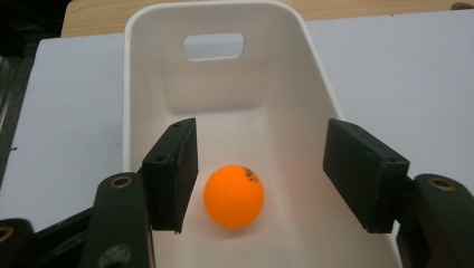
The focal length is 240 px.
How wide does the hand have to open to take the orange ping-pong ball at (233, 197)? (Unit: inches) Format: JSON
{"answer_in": 1.6}
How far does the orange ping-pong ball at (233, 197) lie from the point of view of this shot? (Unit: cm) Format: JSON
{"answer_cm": 15.5}
